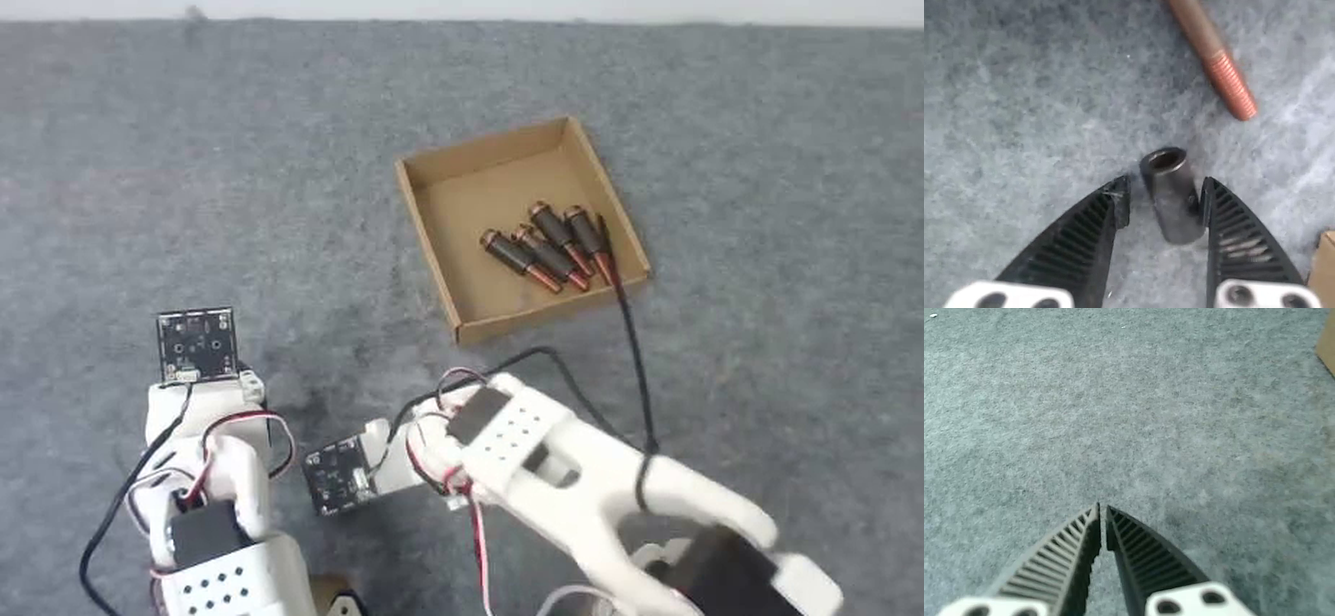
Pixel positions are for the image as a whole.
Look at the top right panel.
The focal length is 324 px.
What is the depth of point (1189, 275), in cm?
14.8
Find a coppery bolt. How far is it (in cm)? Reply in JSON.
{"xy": [1202, 37], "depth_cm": 11.2}
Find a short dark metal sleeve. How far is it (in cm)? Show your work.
Position in the image: (1171, 196)
Opposite edges: (1159, 149), (1189, 243)
Apparent size = √((1189 − 1159)² + (243 − 149)²) = 99 px
Real size ≈ 3.9 cm
Distance from the camera = focal length × real size ÷ apparent size = 324 × 3.9 ÷ 99 = 12.8 cm
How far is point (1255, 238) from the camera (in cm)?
9.2
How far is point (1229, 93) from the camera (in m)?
0.120
